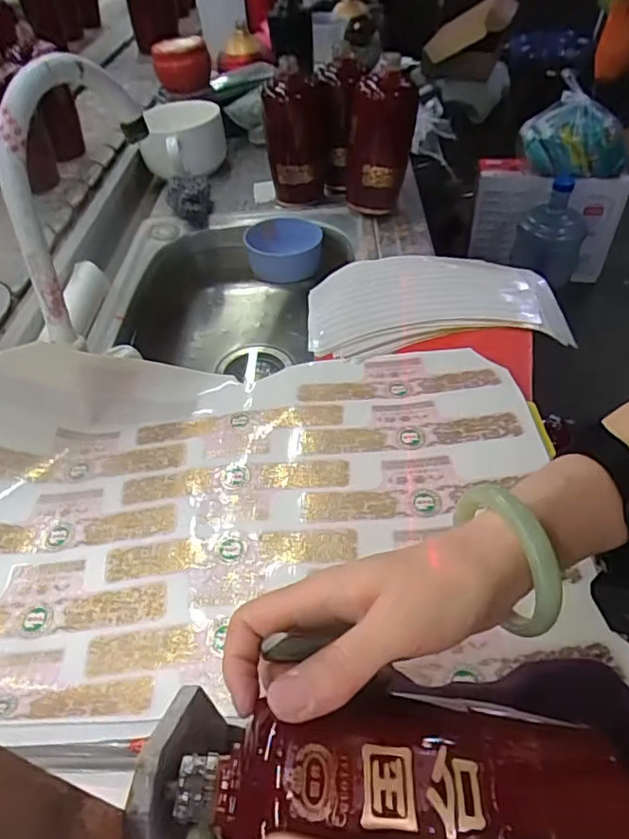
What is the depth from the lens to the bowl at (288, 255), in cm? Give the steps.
Opposite edges: (243, 241), (322, 241)
Actual size across the line of sight ≈ 11.4 cm
Size in pixels = 322 - 243 = 79 px
Focal length ≈ 550 px
Depth = focal length × actual size / size in pixels = 550 × 11.4 / 79 = 79.4 cm
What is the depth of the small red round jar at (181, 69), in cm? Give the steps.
Opposite edges: (181, 37), (181, 96)
Actual size across the line of sight ≈ 10.3 cm
Size in pixels = 96 - 37 = 59 px
Depth = focal length × actual size / size in pixels = 550 × 10.3 / 59 = 96.0 cm
